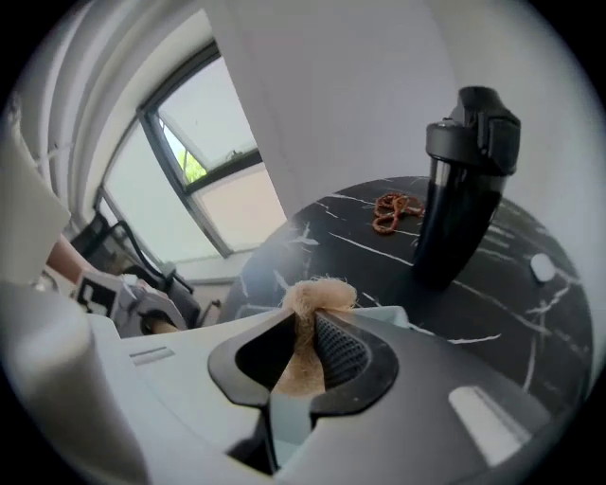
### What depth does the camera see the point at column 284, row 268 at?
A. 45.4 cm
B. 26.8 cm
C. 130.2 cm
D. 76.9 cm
B

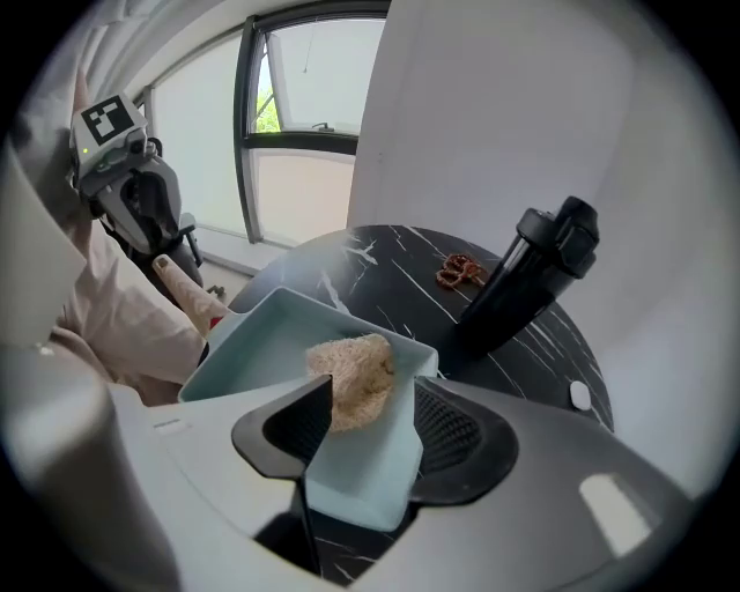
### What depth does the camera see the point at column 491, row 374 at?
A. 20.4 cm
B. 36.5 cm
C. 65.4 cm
A

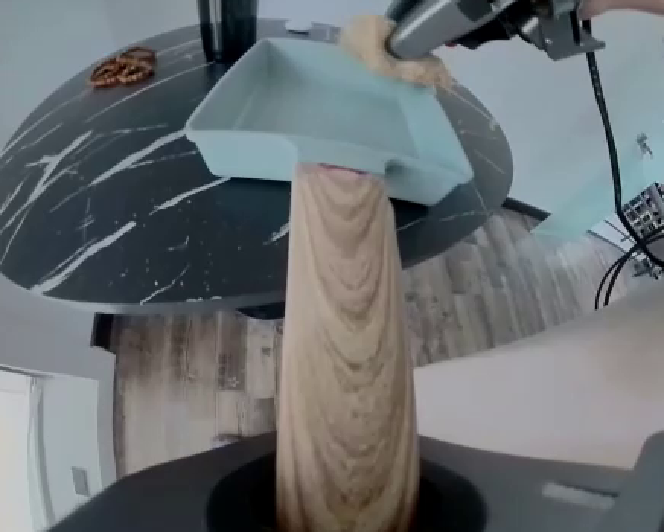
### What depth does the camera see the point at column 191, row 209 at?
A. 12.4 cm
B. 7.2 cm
A

